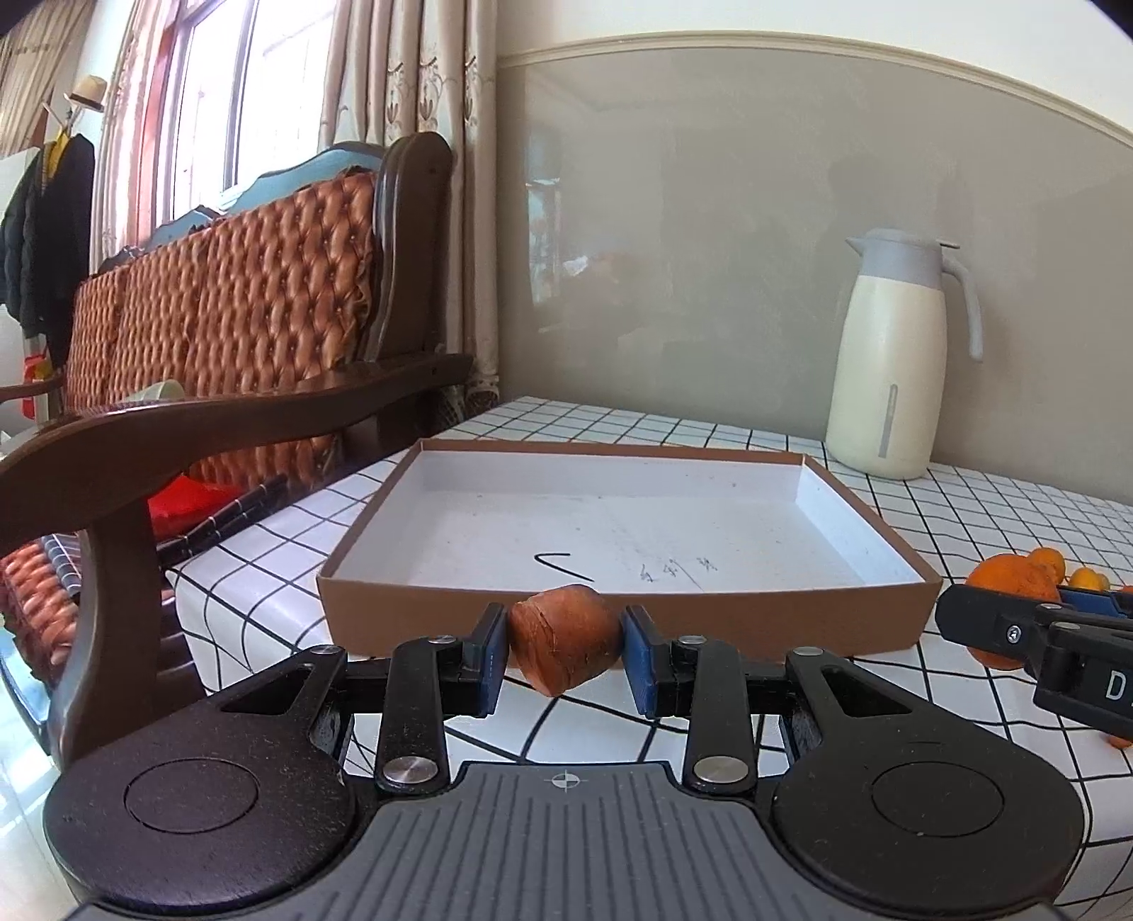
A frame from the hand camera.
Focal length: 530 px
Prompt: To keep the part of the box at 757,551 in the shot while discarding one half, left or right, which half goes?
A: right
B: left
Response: B

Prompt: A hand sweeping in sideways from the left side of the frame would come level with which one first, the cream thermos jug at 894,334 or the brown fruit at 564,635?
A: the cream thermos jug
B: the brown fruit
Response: B

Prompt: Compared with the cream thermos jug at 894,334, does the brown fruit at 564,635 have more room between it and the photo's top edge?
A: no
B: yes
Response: B

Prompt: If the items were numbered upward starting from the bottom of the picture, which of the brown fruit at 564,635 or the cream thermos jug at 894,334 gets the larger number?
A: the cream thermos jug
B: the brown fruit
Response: A

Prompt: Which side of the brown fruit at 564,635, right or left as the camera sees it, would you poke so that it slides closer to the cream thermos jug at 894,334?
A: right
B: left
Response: B

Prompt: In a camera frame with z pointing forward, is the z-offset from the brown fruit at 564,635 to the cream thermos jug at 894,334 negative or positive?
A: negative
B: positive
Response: B

